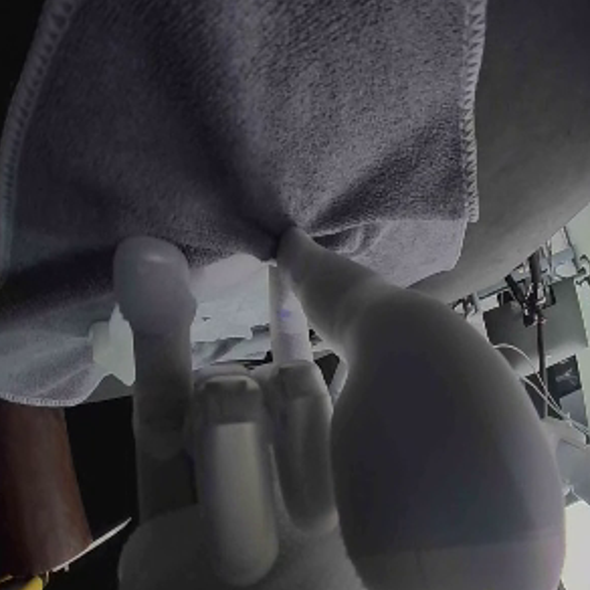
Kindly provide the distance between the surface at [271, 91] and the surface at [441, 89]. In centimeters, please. 5 cm
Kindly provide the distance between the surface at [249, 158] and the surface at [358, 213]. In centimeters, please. 6 cm
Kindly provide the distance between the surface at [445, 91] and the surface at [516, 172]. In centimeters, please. 10 cm
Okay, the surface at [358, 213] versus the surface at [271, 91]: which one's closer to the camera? the surface at [271, 91]
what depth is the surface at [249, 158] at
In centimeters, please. 8 cm
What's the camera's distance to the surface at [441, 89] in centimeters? 7 cm
